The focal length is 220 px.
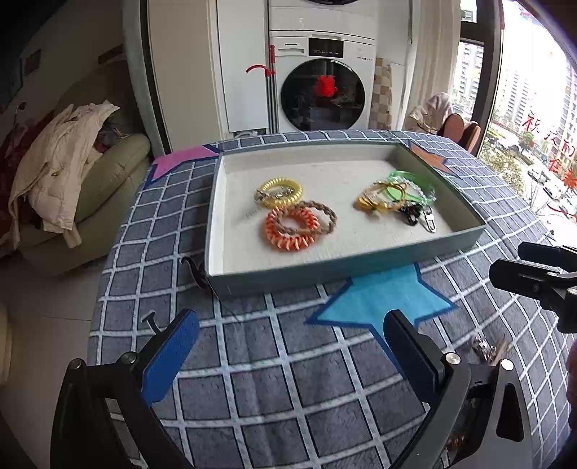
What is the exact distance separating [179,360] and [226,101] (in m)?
1.302

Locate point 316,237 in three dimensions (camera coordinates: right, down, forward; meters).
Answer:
(0.025, -0.009, 0.212)

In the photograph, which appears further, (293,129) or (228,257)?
(293,129)

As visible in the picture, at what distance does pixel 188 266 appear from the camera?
0.197 metres

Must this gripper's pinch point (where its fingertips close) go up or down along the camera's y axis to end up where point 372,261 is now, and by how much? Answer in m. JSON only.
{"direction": "up", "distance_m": 0.023}

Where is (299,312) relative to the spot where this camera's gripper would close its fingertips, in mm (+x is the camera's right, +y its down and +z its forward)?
(7, 15, 34)

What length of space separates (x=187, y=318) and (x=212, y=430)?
88 millimetres

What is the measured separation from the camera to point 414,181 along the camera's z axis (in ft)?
0.917

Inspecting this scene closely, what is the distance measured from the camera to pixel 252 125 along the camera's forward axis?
1.153 metres

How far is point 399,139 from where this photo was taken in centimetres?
41.0

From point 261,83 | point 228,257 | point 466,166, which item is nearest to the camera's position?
point 228,257

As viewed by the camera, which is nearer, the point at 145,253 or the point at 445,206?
the point at 145,253

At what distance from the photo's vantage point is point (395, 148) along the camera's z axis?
317 millimetres

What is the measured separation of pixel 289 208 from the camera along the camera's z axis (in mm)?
223

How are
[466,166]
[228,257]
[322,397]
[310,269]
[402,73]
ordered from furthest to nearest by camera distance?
1. [402,73]
2. [466,166]
3. [228,257]
4. [310,269]
5. [322,397]

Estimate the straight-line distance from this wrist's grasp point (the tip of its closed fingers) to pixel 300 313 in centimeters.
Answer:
3.8

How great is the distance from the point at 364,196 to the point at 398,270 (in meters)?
0.100

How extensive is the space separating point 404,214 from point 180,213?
27.0 centimetres

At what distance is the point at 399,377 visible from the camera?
12.5cm

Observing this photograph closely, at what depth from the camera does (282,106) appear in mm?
1049

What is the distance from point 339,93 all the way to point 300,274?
126.3 centimetres

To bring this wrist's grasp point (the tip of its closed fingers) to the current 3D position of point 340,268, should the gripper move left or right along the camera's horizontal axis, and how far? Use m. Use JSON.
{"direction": "right", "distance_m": 0.037}

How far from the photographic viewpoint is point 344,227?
0.221m

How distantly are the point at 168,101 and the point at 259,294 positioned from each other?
97.6 cm

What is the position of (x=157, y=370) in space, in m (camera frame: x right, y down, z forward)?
(-0.050, 0.046, 0.062)

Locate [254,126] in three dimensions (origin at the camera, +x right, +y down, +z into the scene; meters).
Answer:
(-0.217, -0.708, 1.158)

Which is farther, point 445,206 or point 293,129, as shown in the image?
point 293,129
